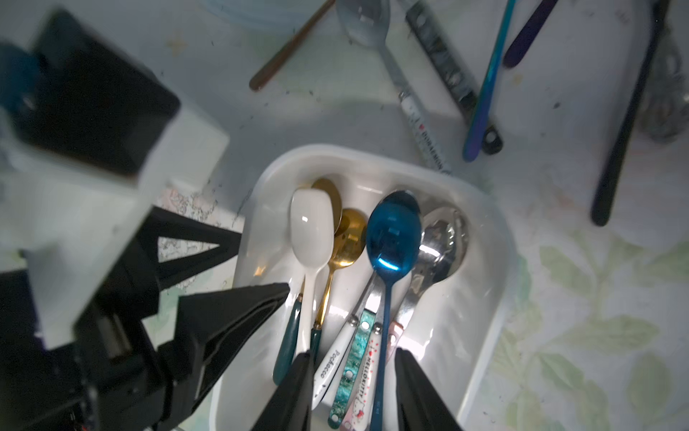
Sliding a ruler held flat across the picture from its bottom edge upward, which of the printed handle at pixel [363, 18] or the blue spoon at pixel [393, 228] does the ruler reach first?
=> the blue spoon
If the silver spoon at pixel [444, 235] and the brown handle at pixel [291, 45] are sorted by x with reverse=False, which ends up last, the brown handle at pixel [291, 45] or the silver spoon at pixel [444, 235]?
=> the silver spoon
Would a right-to-left scan of this photo reach the long black handle at pixel [626, 123] before the white spoon at pixel [311, 223]?
=> yes
Sweeping your eyes across the image from right to left, which do you reach first, the white spoon at pixel [311, 223] or the long black handle at pixel [626, 123]?
=> the long black handle
